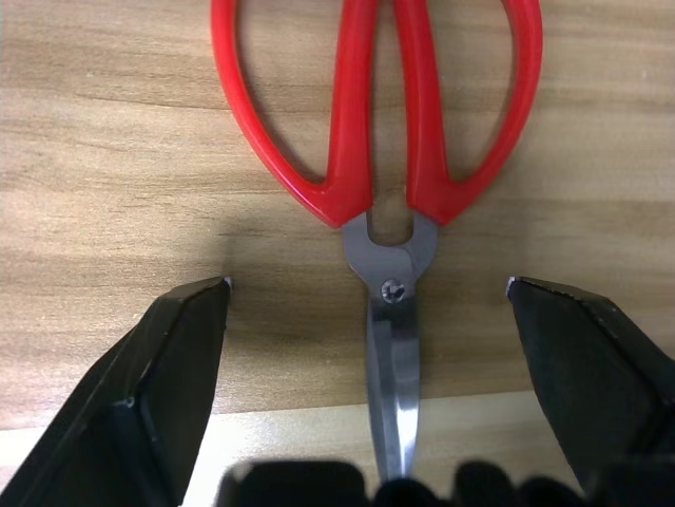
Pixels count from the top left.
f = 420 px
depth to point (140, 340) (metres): 0.07
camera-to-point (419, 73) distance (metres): 0.11
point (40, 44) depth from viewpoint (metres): 0.10
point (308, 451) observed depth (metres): 0.11
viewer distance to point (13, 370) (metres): 0.10
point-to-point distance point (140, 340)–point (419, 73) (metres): 0.09
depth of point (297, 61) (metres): 0.11
